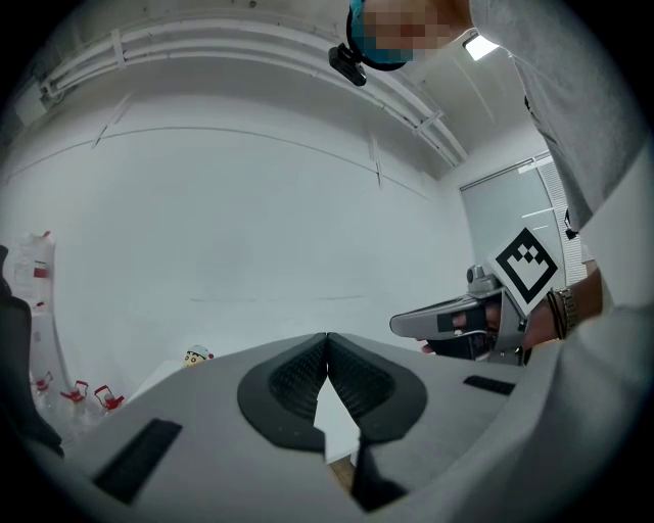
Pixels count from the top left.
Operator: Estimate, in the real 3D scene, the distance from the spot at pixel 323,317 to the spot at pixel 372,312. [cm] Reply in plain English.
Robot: The segment joining the spot at pixel 323,317 and the spot at pixel 372,312 has a length of 36.9 cm.
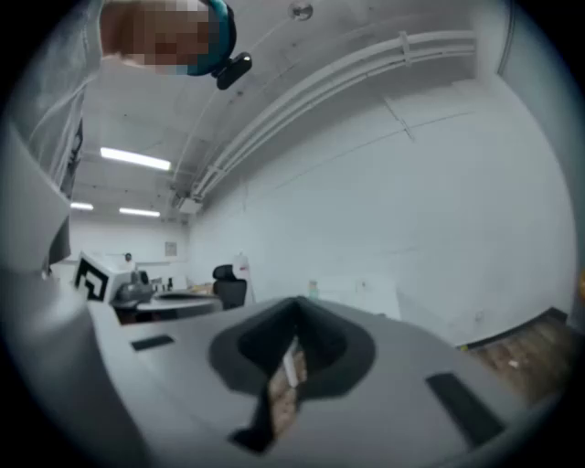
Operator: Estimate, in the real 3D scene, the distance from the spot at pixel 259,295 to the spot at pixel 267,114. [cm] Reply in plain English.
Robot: The segment joining the spot at pixel 259,295 and the spot at pixel 267,114 has a length of 243.4 cm.
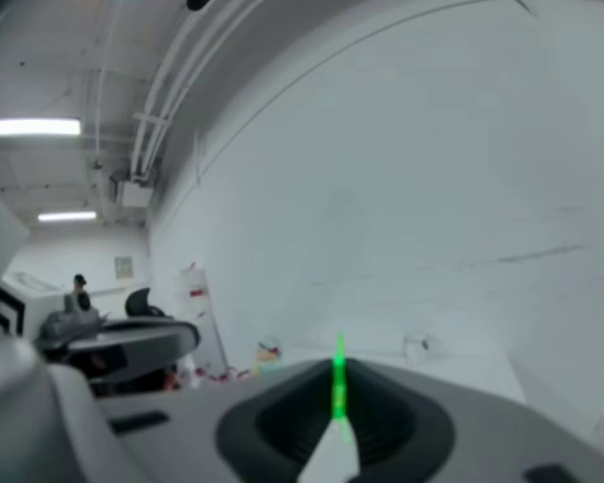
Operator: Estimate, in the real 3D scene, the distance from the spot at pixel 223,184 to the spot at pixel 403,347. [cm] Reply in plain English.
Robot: The segment joining the spot at pixel 223,184 and the spot at pixel 403,347 has a length of 150.0 cm.
